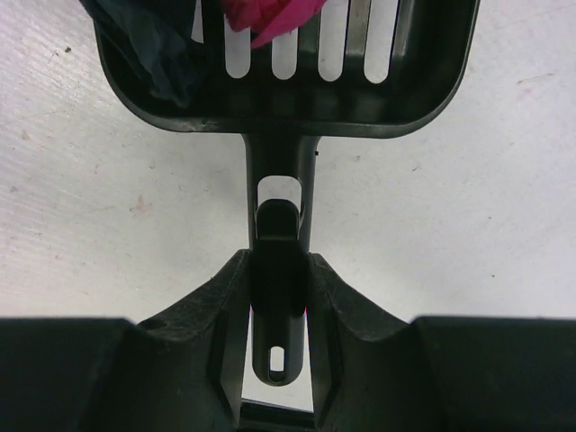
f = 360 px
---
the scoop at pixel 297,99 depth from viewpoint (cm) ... 11
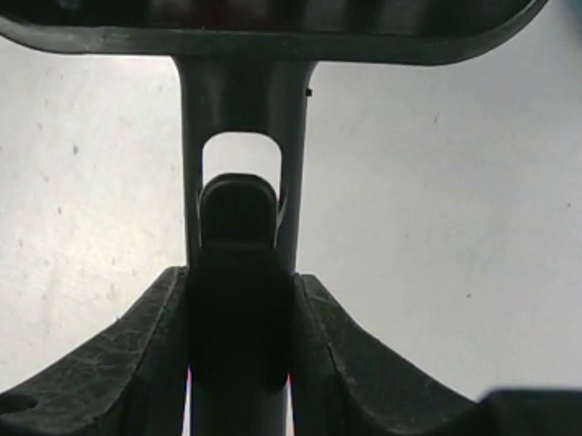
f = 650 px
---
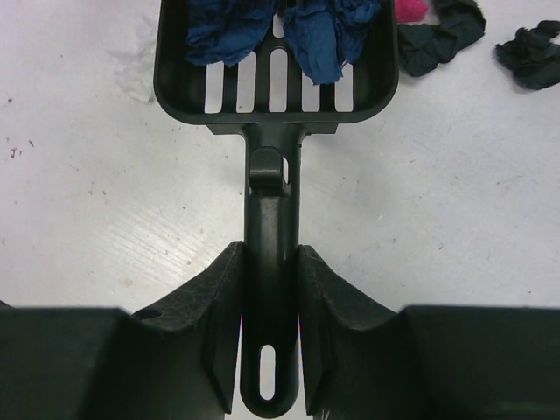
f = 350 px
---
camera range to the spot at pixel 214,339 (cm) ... 7
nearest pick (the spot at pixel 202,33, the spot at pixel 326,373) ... spot at pixel 326,373
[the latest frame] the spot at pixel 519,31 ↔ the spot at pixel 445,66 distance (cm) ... 5
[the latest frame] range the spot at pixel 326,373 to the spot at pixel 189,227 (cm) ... 23
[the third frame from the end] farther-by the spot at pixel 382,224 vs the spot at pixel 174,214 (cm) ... 4
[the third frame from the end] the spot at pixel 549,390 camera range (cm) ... 3
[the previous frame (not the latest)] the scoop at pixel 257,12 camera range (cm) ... 11
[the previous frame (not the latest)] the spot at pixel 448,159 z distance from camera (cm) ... 46
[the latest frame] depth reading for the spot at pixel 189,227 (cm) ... 27
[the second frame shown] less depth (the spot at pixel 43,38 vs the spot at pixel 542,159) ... spot at pixel 43,38
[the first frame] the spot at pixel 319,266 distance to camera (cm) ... 12
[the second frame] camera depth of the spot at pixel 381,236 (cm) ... 47
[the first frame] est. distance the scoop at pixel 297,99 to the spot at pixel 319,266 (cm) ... 6
